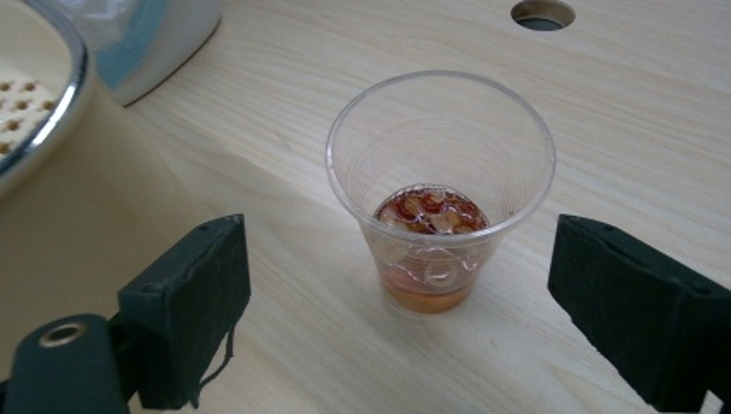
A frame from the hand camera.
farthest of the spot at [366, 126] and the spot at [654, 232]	The spot at [654, 232]
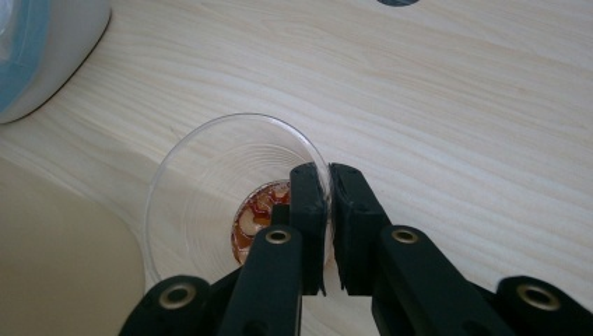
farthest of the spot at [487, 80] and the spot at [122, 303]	The spot at [487, 80]
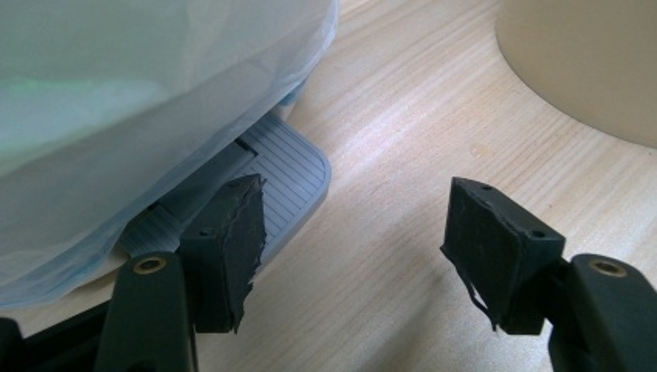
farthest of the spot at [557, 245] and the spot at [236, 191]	The spot at [236, 191]
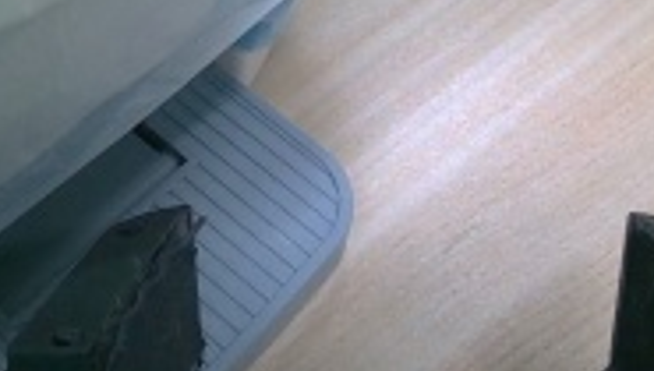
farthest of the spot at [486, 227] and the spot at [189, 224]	The spot at [486, 227]
